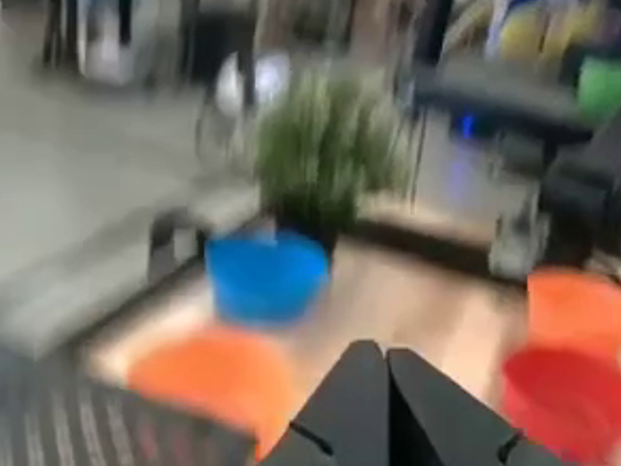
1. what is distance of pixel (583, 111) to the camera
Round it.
74 cm from the camera.
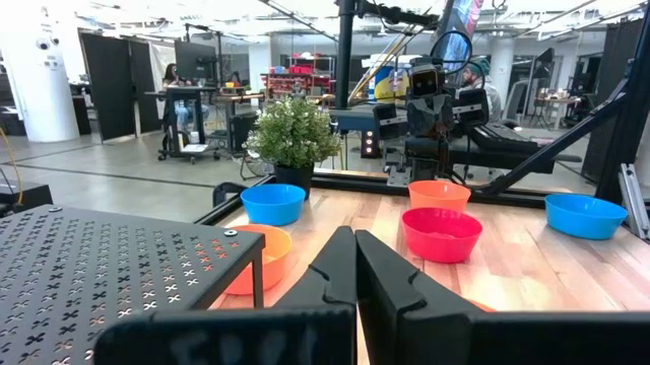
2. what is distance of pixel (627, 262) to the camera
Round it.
53 cm from the camera.
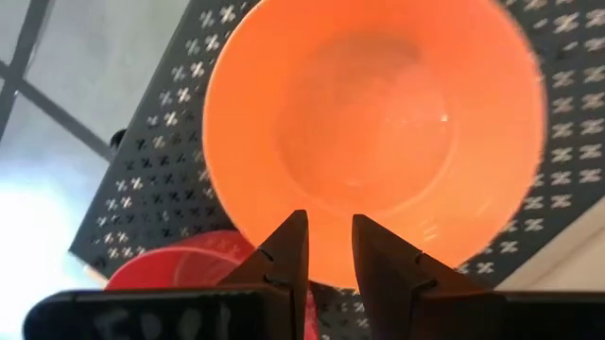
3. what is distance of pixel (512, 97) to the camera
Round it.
12 cm from the camera.
